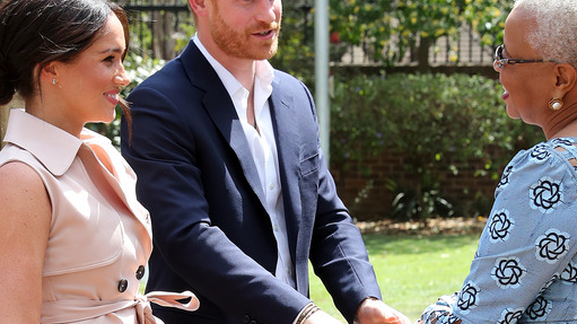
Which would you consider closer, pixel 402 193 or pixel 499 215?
pixel 499 215

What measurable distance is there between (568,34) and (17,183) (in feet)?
4.17

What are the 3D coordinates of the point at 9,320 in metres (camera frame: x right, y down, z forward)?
(-0.60, 0.34, 2.11)

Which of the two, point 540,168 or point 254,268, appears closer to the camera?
point 540,168

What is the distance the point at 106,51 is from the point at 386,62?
11.1 meters

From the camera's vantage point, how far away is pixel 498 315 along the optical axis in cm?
213

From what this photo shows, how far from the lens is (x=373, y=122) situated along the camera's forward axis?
12832 millimetres

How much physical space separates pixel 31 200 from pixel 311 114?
132 cm

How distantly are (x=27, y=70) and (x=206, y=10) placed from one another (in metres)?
0.83

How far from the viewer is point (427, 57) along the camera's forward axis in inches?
536

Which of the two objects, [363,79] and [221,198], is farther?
[363,79]

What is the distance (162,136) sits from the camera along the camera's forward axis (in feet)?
9.47

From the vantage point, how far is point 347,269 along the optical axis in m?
3.18

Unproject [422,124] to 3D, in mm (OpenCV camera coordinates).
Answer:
(1764, -489, 12744)

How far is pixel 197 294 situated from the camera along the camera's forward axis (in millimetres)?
2947

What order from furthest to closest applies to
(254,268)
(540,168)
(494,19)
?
(494,19) → (254,268) → (540,168)

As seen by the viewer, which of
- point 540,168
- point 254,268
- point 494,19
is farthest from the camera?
point 494,19

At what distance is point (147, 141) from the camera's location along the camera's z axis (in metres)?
2.90

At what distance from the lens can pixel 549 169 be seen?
6.89 ft

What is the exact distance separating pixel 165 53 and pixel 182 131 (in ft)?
39.1

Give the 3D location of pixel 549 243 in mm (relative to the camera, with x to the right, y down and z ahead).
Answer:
(559, 174, 2074)

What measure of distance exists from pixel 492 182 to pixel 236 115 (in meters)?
10.8

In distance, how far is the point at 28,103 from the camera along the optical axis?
2407 millimetres
